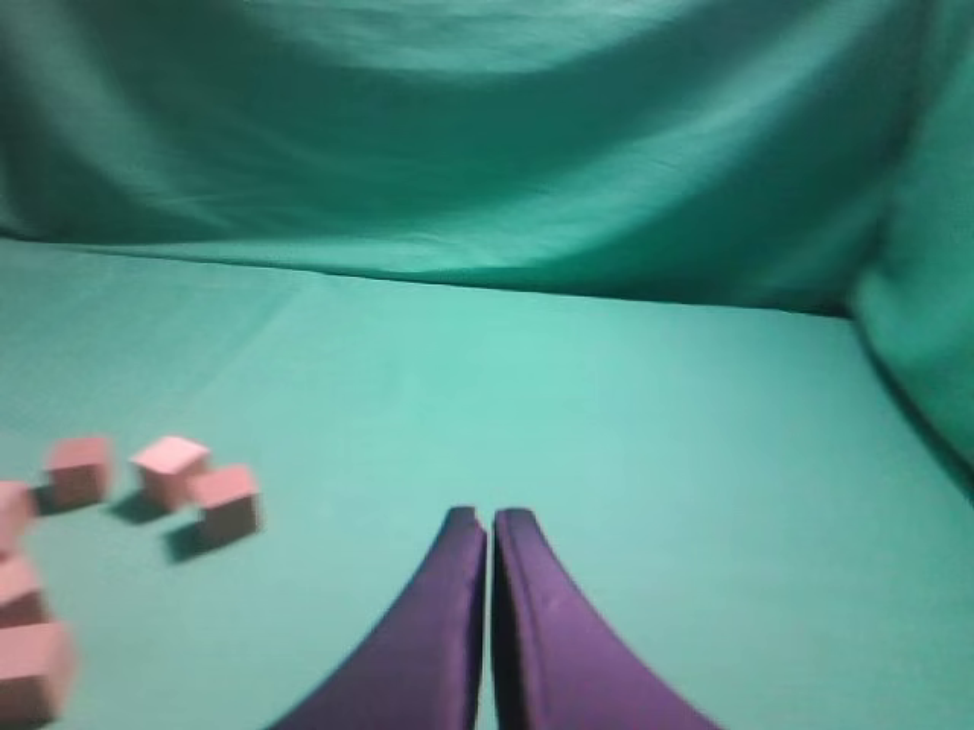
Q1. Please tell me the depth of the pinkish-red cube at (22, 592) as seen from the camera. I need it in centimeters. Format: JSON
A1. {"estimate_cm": 35.5}

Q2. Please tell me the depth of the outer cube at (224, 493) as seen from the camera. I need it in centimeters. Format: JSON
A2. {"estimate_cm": 41.6}

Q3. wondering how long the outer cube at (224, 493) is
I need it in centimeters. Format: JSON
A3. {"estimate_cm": 4.0}

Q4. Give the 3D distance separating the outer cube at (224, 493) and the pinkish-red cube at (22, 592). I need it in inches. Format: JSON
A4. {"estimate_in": 4.0}

